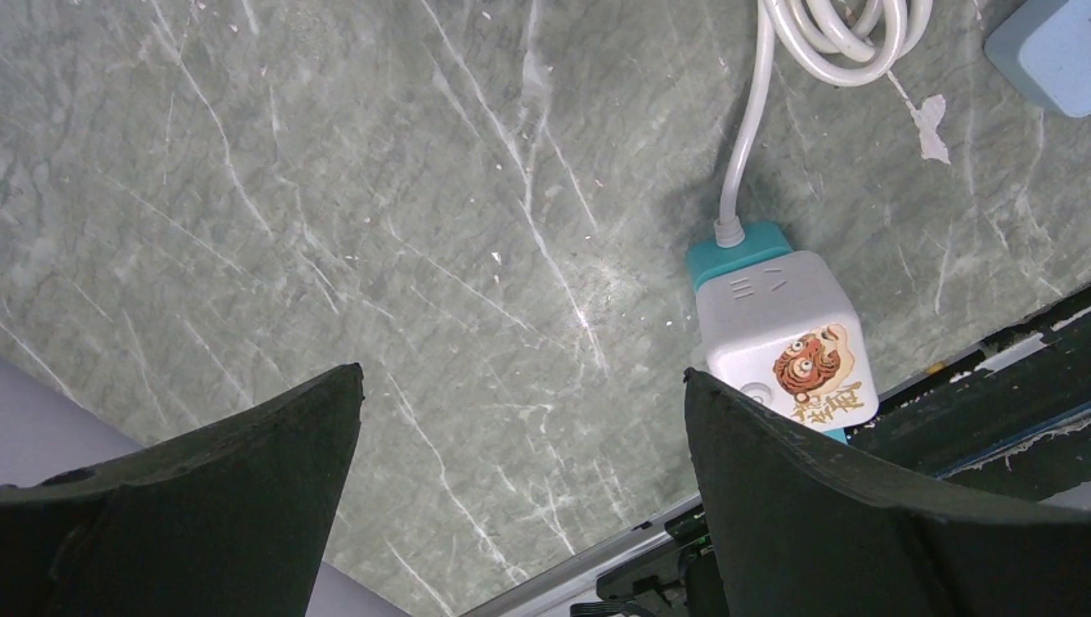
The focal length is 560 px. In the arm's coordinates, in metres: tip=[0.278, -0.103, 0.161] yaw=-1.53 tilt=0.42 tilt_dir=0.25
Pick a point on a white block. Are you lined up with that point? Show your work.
White block: pixel (785, 342)
Spot straight below the gripper: (562, 209)
Offset right in the image ≈ 0.090 m
Offset up in the image ≈ -0.021 m
Image right, in the arm's axes = (cos(yaw), sin(yaw)) = (cos(-1.53), sin(-1.53)) = (0.041, -0.999)
Image up, in the arm's axes = (-sin(yaw), cos(yaw)) = (0.999, 0.041)
Move = offset right × image right + offset up × image up = 0.090 × (0.041, -0.999) + (-0.021) × (0.999, 0.041) = (-0.017, -0.091) m
Goal = tip + move = (0.278, -0.103) + (-0.017, -0.091) = (0.261, -0.194) m
Distance to move = √((-0.017)² + (-0.091)²) = 0.093 m
Lined up (within 0.02 m)? 0.093 ≥ 0.02, so no
